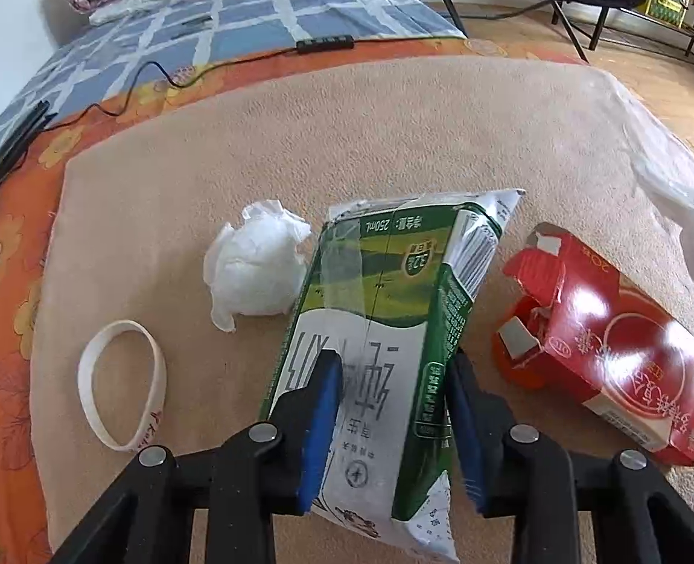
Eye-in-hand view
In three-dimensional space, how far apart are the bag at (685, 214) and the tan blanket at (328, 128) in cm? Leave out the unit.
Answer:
24.7
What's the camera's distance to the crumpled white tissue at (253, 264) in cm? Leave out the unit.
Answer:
17.1
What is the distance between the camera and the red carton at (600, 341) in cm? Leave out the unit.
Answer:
13.0
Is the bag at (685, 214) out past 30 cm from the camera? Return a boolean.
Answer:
False
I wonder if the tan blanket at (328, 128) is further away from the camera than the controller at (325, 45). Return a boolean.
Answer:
False
